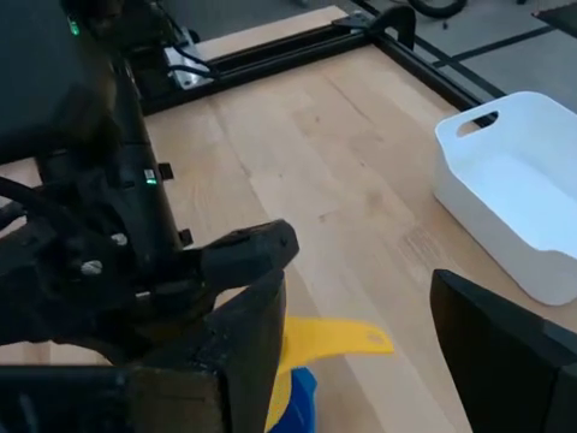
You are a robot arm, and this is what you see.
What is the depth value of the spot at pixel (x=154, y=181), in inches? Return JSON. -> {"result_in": 8.2}
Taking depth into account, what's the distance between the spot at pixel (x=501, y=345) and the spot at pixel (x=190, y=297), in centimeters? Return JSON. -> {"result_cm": 15.8}
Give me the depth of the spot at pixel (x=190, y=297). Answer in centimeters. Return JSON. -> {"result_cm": 19.8}
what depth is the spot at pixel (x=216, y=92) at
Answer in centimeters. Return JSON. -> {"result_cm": 61.4}
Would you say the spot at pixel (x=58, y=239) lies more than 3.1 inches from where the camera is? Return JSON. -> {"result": true}
